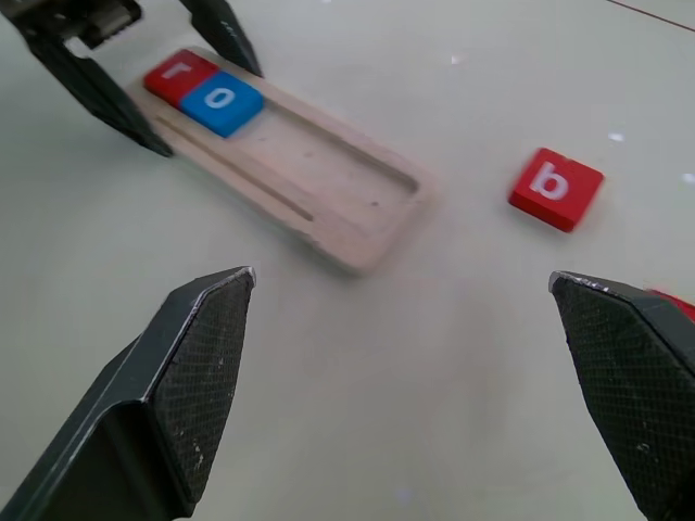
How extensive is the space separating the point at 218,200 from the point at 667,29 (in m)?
0.26

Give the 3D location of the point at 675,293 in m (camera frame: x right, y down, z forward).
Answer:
(0.129, 0.013, 0.164)

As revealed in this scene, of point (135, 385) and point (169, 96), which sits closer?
point (135, 385)

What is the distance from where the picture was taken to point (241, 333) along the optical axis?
0.10 m

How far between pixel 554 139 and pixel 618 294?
0.496 ft

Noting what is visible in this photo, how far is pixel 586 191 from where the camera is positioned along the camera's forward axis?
181 mm

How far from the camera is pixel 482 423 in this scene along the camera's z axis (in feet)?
0.43

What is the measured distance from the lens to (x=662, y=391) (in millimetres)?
64

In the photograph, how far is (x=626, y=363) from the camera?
7.3cm

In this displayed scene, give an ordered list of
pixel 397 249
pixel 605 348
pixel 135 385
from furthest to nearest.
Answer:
pixel 397 249 > pixel 605 348 > pixel 135 385

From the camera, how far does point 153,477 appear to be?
6.1 centimetres

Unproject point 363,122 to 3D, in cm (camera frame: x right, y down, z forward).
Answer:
(1.1, -7.0, 21.6)

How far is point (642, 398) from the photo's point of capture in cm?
6.8

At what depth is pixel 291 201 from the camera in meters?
0.19

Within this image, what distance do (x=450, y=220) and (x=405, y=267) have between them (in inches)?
1.20

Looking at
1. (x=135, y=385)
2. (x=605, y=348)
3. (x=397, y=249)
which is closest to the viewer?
(x=135, y=385)

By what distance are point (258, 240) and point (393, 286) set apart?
0.202ft

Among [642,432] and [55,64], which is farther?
[55,64]

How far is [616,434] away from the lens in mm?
75

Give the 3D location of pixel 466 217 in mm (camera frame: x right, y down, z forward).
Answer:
(54, -18, 187)

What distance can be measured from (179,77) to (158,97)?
0.61 inches

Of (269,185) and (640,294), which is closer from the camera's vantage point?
(640,294)
